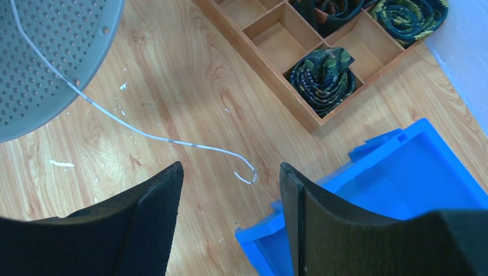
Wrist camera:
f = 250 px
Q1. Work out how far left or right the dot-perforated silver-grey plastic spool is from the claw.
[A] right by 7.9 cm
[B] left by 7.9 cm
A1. [B] left by 7.9 cm

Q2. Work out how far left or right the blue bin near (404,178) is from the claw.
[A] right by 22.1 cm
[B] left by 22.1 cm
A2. [A] right by 22.1 cm

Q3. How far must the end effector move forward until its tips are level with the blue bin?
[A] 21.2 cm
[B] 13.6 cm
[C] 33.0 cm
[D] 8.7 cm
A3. [D] 8.7 cm

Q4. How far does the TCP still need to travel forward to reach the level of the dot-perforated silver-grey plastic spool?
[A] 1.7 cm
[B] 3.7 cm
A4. [B] 3.7 cm

